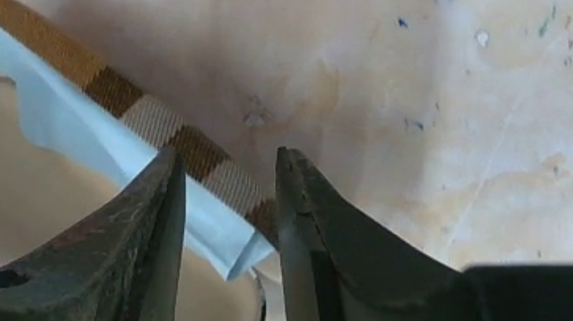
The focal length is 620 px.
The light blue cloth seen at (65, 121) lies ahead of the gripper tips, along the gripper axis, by 5.6 centimetres.
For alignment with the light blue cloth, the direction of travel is left.
